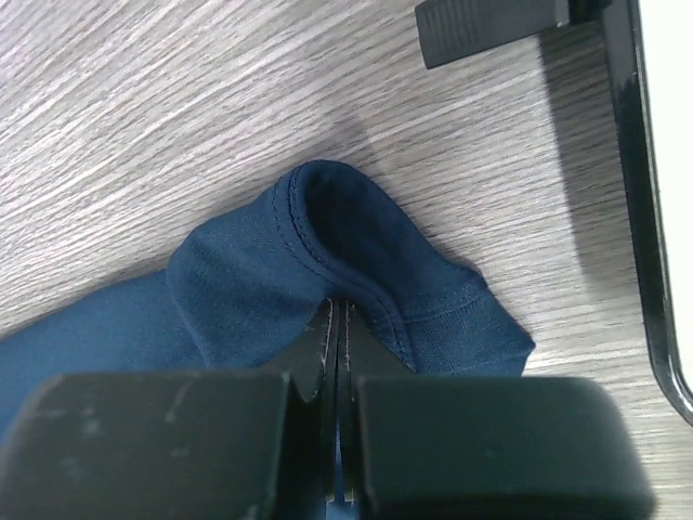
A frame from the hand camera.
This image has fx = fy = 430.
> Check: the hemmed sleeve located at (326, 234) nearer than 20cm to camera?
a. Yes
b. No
a
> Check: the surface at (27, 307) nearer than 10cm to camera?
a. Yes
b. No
b
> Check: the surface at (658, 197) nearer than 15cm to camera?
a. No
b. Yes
b
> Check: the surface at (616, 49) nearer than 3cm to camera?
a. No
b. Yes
a
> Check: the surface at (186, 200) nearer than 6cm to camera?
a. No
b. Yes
a
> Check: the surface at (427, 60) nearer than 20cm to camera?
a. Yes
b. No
a
